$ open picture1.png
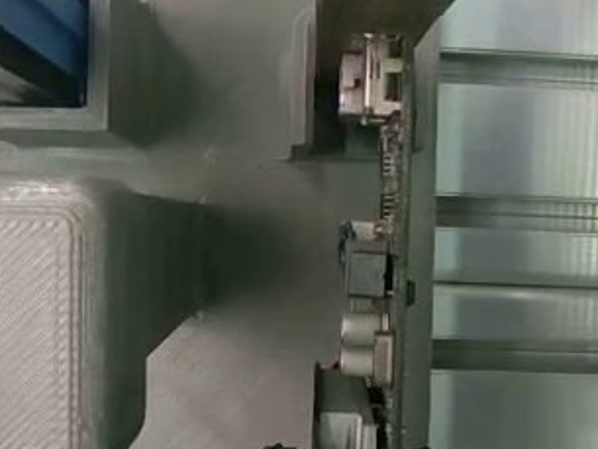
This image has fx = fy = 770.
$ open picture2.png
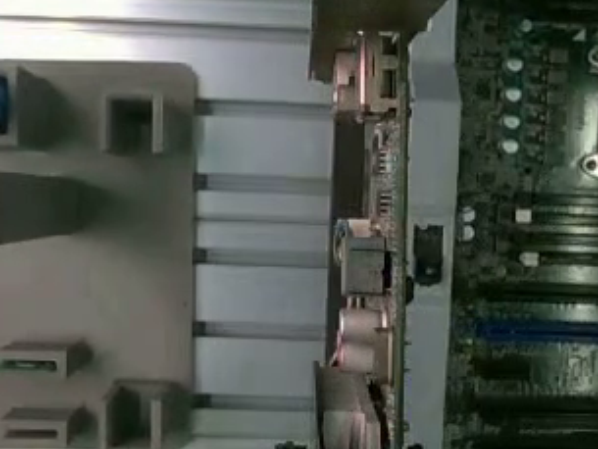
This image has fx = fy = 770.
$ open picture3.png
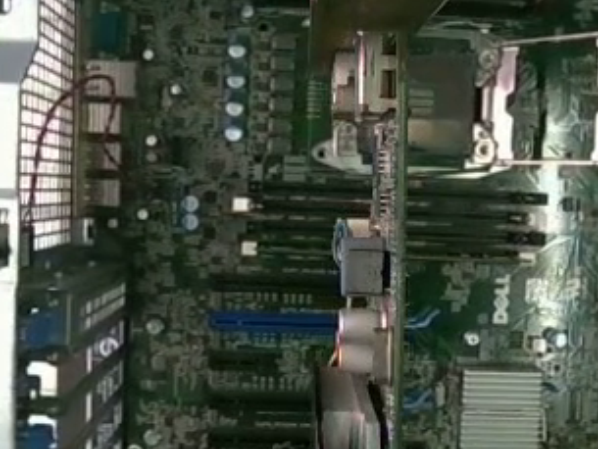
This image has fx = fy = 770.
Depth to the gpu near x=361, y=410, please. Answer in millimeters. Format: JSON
{"result_mm": 140}

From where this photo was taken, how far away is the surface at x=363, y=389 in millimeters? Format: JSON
{"result_mm": 147}

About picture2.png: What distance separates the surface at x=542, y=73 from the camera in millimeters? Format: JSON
{"result_mm": 394}

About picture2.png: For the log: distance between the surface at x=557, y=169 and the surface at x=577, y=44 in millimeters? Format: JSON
{"result_mm": 65}

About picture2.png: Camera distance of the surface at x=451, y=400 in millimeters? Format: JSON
{"result_mm": 403}

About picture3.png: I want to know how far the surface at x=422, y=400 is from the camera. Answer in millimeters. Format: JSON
{"result_mm": 400}

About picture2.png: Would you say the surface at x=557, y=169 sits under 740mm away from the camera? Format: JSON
{"result": true}

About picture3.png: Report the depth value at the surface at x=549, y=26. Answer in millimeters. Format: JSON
{"result_mm": 392}

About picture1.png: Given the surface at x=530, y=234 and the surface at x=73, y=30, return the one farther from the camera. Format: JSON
{"result": "surface at x=530, y=234"}

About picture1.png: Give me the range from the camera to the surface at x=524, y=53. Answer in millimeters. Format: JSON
{"result_mm": 214}

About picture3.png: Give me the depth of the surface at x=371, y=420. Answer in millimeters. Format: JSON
{"result_mm": 136}

